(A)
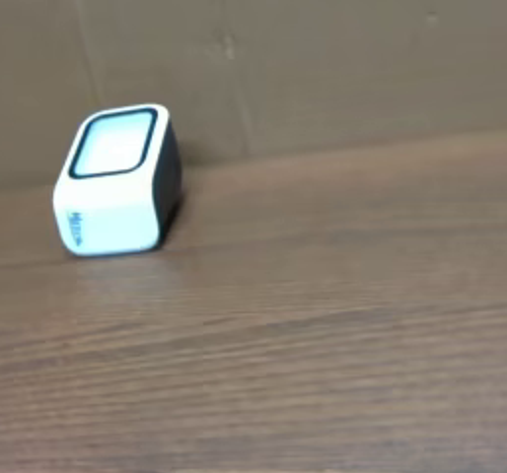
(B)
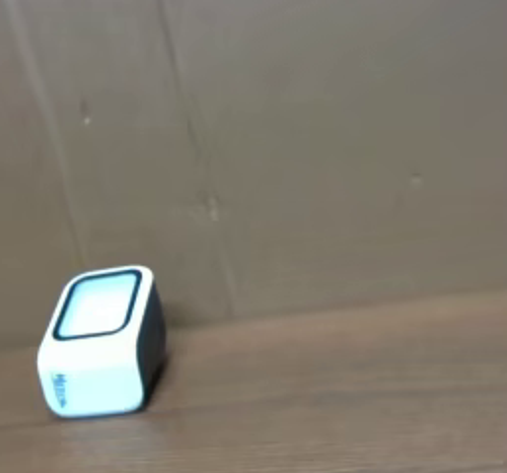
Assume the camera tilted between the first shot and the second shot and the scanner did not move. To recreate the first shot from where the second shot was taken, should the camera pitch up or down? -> down
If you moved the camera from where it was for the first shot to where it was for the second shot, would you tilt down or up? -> up
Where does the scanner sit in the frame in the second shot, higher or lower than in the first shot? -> lower
